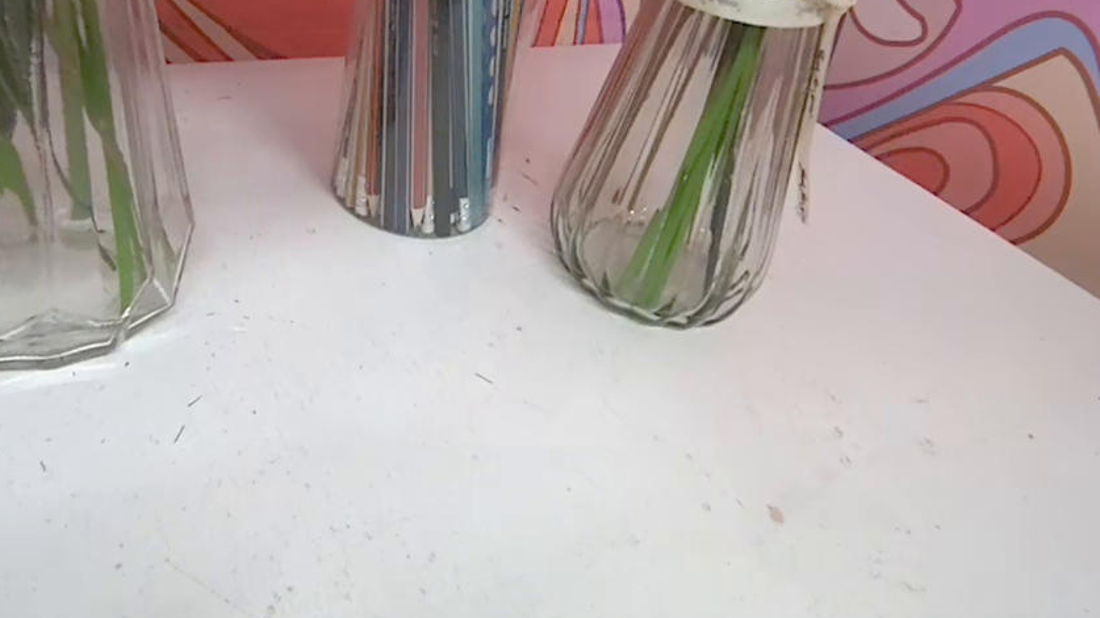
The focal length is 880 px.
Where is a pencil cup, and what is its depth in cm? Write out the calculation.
Pixel: (439, 47)
Endpoints: (351, 49), (510, 77)
Span in pixels = sqrt((510 - 351)^2 + (77 - 49)^2) = 161 px
True span ≈ 7.4 cm
Depth = focal length * true span / span in pixels = 880 * 7.4 / 161 = 40.4 cm
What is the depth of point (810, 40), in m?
0.348
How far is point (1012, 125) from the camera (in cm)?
59.9
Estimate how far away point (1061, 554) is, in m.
0.328
